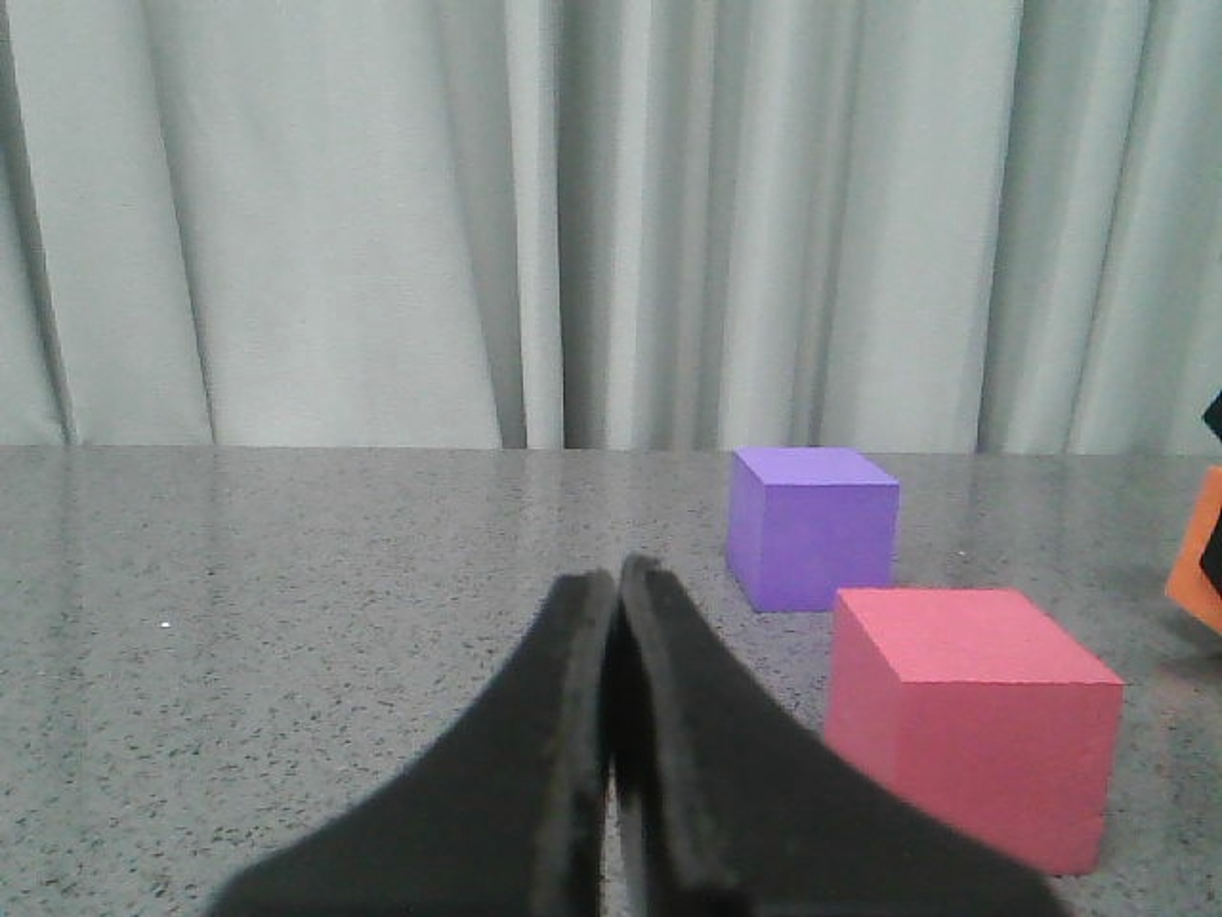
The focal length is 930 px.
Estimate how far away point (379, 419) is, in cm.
66.6
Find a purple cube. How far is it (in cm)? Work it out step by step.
Location: (812, 511)
Edge pixels: (730, 529), (896, 529)
Span in the image = 896 - 730 = 166 px
Actual span ≈ 7.9 cm
Depth = focal length * actual span / span in the image = 930 * 7.9 / 166 = 44.3 cm
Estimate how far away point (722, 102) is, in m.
0.651
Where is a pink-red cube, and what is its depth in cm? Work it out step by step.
Location: (969, 705)
Edge pixels: (829, 702), (1114, 744)
Span in the image = sqrt((1114 - 829)^2 + (744 - 702)^2) = 288 px
Actual span ≈ 7.9 cm
Depth = focal length * actual span / span in the image = 930 * 7.9 / 288 = 25.5 cm
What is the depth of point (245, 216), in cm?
63.1
